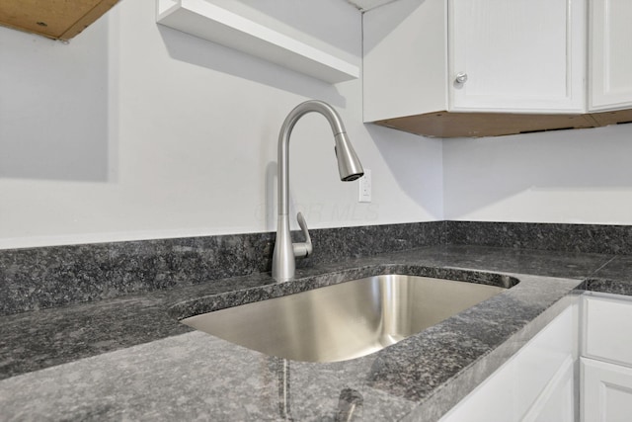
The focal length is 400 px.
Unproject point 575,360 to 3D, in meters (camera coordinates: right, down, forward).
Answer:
(0.63, 0.36, 0.97)

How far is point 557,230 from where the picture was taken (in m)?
1.56

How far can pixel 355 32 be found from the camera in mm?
1408

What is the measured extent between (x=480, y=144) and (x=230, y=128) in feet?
4.06

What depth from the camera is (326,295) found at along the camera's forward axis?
3.30ft

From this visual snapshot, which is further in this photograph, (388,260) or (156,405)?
(388,260)

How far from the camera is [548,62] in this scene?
1268 mm

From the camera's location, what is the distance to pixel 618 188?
1.44 meters

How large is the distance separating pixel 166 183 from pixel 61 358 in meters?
0.47

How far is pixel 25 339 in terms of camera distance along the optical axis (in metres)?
0.52

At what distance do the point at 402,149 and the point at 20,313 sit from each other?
4.43 ft

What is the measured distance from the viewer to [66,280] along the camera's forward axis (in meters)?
0.70

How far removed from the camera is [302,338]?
3.04 ft

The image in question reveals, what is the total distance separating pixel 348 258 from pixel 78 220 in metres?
0.78

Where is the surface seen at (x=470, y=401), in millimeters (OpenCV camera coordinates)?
(184, 226, 471)

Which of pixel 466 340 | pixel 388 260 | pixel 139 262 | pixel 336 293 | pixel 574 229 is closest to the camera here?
pixel 466 340

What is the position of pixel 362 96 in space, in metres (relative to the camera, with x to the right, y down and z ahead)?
(0.17, -0.41, 1.42)

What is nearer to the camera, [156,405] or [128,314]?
[156,405]

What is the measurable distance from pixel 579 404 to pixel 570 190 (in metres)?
0.86

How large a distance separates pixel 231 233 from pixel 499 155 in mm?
1287

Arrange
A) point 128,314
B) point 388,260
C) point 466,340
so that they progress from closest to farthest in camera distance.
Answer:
point 466,340
point 128,314
point 388,260

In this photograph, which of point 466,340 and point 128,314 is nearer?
point 466,340

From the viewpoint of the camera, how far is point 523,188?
5.43ft
